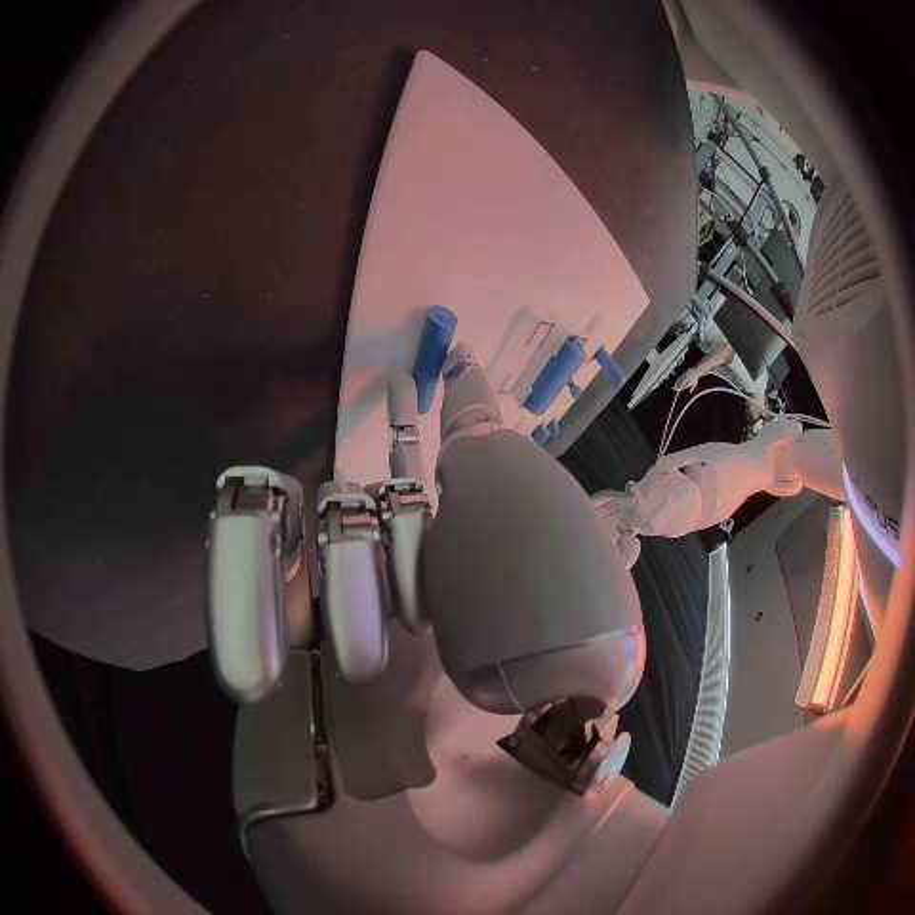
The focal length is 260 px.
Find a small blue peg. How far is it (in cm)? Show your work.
Location: (433, 355)
Edges: (420, 412), (444, 308)
Apparent span = sqrt((444 - 420)^2 + (412 - 308)^2) = 107 px
Actual span ≈ 5.2 cm
Depth = focal length * actual span / apparent span = 260 * 5.2 / 107 = 12.6 cm
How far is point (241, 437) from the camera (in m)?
0.097
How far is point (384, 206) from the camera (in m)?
0.069
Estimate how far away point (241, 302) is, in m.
0.063
